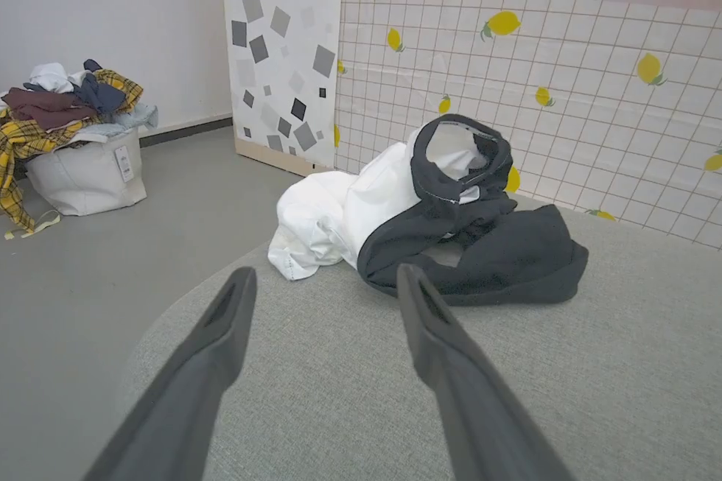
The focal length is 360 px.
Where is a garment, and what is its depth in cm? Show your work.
Position in the image: (50, 107)
Opposite edges: (46, 130), (51, 92)
Apparent size = √((51 − 46)² + (130 − 92)²) = 38 px
True size ≈ 10.5 cm
Distance = focal length × true size ÷ apparent size = 360 × 10.5 ÷ 38 = 99.5 cm
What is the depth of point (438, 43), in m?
0.955
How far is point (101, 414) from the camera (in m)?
0.646
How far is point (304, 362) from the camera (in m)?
0.270
